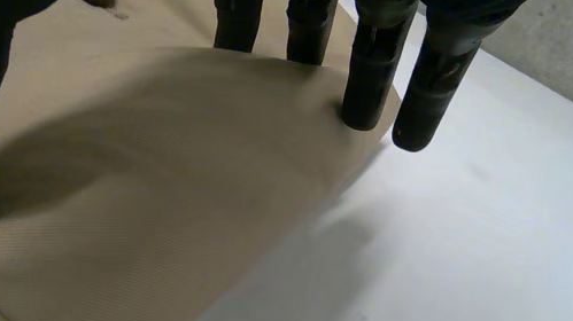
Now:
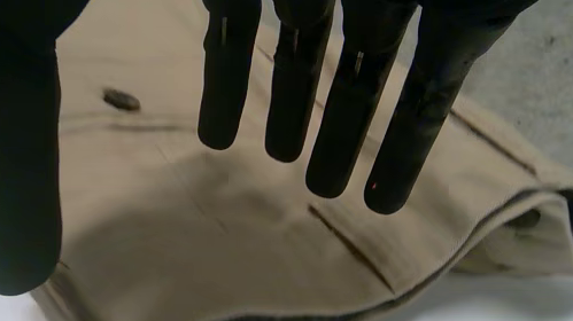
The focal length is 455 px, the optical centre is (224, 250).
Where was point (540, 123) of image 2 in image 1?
out of view
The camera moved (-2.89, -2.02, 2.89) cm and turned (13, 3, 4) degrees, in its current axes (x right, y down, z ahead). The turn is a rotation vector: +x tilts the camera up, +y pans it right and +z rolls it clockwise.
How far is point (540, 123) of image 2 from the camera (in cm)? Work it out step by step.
Match in image 1: out of view, so can't triangulate
Depth ≈ 51.0 cm
